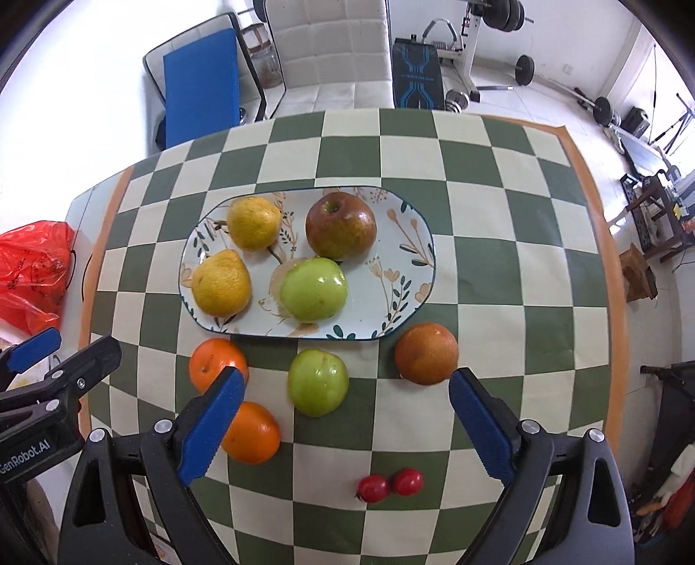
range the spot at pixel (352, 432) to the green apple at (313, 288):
0.15 m
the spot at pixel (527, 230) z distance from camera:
0.26 m
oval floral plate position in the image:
(413, 243)
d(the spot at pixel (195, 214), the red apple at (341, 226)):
0.23 m
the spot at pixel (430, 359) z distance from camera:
0.20 m
